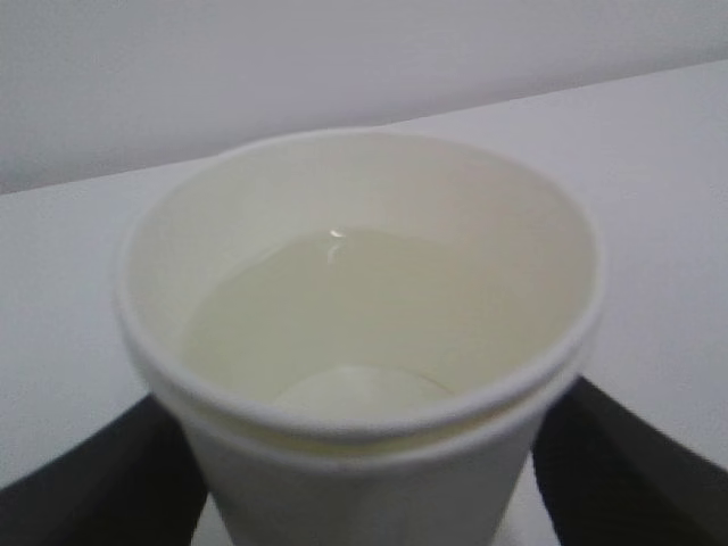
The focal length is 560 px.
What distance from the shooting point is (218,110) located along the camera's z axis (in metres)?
0.325

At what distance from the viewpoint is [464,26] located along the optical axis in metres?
0.359

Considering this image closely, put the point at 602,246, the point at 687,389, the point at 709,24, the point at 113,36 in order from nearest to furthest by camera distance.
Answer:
the point at 687,389
the point at 602,246
the point at 113,36
the point at 709,24

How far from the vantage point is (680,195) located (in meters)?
0.258

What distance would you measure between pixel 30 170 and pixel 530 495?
29.2 cm

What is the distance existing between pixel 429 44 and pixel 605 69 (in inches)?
6.34

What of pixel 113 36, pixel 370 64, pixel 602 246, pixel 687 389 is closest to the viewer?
pixel 687 389

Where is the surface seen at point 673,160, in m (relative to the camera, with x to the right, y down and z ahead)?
(0.159, -0.048, 0.290)

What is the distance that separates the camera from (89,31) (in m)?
0.278

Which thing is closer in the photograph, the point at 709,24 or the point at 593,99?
the point at 593,99

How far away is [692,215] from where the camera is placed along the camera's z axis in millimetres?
243

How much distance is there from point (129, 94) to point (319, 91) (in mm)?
108

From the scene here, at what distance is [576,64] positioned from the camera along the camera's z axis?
0.416 meters

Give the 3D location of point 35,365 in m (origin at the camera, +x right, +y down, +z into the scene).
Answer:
(-0.099, 0.034, 0.171)

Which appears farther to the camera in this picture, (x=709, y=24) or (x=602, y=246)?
(x=709, y=24)

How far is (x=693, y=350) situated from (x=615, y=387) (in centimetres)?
3.2

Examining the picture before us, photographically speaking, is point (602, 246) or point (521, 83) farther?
point (521, 83)

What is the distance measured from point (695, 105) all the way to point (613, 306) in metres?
0.240

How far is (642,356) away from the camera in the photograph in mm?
170

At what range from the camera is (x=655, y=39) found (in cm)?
43.4

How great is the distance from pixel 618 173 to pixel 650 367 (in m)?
0.140

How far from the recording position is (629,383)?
6.35 inches

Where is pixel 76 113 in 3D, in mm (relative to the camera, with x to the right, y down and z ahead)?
(-150, -74, 295)
